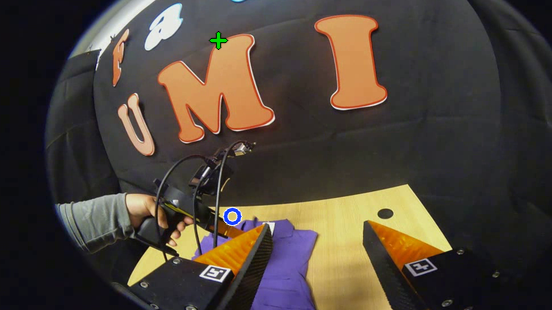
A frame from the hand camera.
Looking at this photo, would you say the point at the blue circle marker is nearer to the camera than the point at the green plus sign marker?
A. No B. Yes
A.
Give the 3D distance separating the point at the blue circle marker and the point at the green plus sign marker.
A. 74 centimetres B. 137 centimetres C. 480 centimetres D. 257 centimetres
A.
